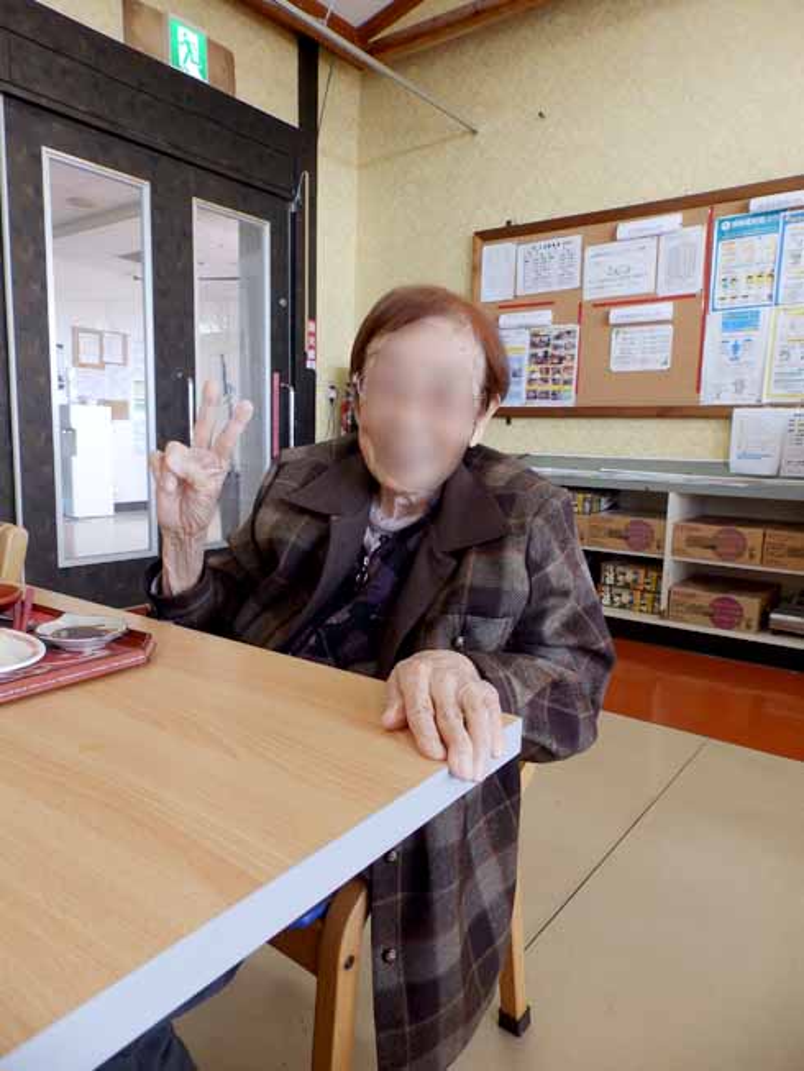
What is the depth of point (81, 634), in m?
0.714
